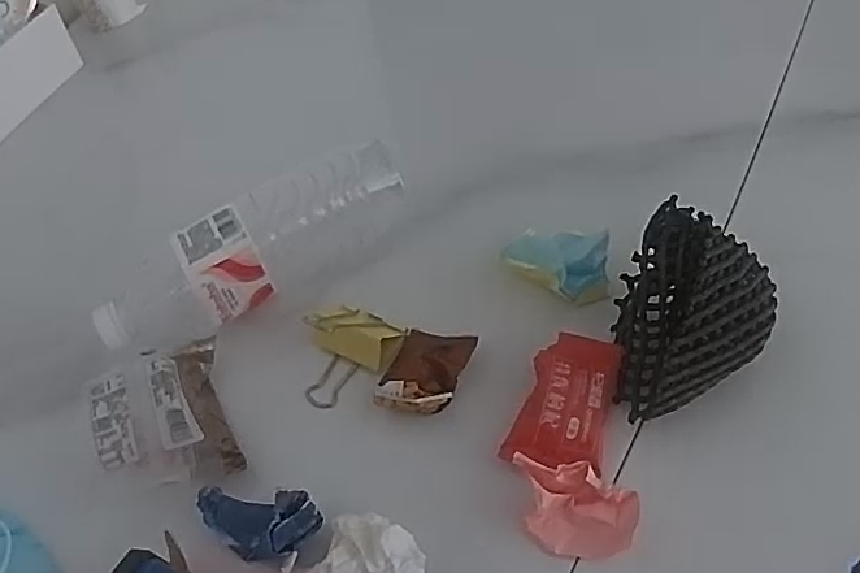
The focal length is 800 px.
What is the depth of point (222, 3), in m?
0.77
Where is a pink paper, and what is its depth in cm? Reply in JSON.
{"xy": [581, 517], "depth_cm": 40.7}
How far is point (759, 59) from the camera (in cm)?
63.0
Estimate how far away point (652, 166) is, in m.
0.56
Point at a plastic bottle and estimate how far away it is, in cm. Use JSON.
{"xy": [307, 224], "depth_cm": 48.8}
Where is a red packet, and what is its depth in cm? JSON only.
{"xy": [560, 422], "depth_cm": 42.6}
